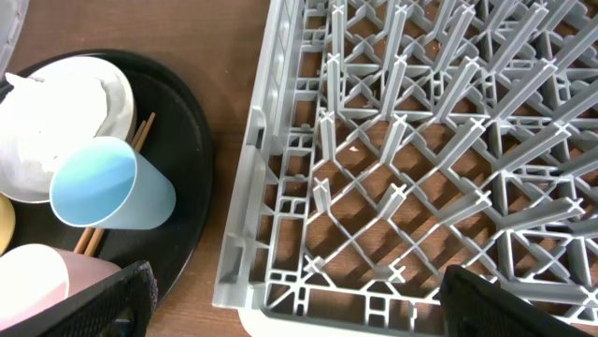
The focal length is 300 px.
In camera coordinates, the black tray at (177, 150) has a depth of 340 mm.
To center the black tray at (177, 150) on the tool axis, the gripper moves 134 mm left and 52 mm down.
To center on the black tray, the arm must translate left.
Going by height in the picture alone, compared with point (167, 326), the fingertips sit higher.
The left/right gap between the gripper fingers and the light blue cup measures 181 mm left.
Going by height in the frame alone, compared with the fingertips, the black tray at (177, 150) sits higher.
